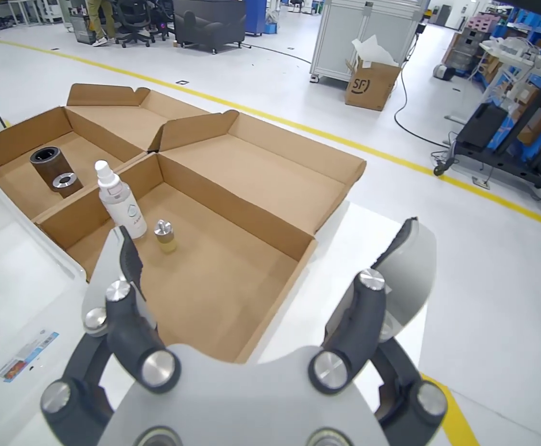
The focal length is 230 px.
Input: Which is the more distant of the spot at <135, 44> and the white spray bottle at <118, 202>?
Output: the spot at <135, 44>
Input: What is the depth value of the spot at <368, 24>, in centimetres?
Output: 176.8 cm
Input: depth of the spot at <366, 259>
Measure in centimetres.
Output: 38.3 cm
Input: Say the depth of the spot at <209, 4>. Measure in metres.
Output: 2.380 m
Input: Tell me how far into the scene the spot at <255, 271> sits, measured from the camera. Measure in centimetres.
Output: 34.8 cm
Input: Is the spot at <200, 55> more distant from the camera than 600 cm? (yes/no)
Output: no
